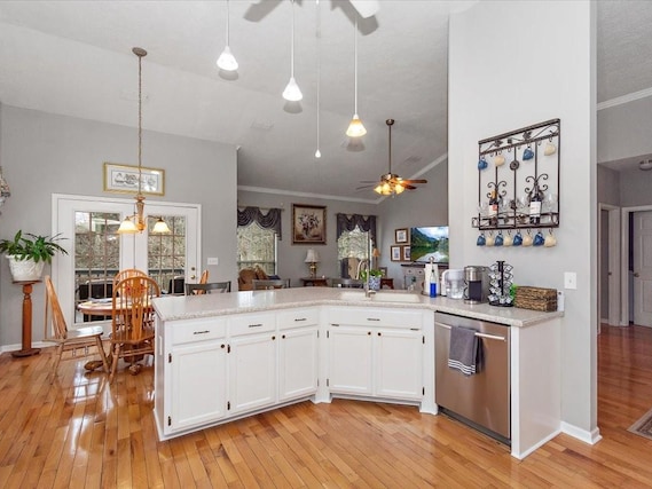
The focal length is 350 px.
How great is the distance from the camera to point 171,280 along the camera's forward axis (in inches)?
212

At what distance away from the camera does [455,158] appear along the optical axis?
328 centimetres

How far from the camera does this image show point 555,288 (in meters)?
2.56

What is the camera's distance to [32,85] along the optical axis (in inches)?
164

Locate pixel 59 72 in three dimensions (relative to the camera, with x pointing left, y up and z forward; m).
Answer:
(3.07, 1.98, 4.03)

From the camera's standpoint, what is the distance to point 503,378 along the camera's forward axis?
2.24 meters

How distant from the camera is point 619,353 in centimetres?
423

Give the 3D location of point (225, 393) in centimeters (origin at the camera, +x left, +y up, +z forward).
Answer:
(72, -107, 249)

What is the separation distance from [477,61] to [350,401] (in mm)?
3228

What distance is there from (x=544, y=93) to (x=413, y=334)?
212 cm

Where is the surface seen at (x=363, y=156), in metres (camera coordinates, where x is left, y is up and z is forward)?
(-0.78, 1.80, 7.05)

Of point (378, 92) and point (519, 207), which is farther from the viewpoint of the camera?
point (378, 92)

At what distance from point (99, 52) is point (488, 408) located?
5046 millimetres

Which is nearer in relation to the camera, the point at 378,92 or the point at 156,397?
the point at 156,397

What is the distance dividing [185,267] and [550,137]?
16.5 feet

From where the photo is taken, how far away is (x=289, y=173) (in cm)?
732

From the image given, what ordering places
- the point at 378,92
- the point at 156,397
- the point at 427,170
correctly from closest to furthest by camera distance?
the point at 156,397 < the point at 378,92 < the point at 427,170

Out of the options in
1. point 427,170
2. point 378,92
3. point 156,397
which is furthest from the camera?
point 427,170

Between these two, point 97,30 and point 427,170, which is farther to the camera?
point 427,170

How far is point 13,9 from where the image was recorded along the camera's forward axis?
10.6 feet

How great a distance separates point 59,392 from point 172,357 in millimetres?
1776

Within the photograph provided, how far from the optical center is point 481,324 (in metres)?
2.35

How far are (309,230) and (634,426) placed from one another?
6.82m
